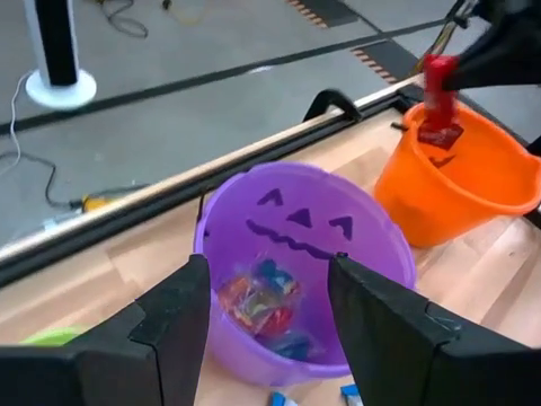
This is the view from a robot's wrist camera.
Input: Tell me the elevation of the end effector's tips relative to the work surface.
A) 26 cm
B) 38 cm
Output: A
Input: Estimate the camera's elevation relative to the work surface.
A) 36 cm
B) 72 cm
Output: A
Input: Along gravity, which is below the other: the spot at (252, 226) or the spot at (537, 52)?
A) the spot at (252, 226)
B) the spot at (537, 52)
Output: A
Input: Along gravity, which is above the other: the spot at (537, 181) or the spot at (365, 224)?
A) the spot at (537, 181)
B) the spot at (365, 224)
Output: A
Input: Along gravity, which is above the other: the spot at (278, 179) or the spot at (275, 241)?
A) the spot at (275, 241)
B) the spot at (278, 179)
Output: B
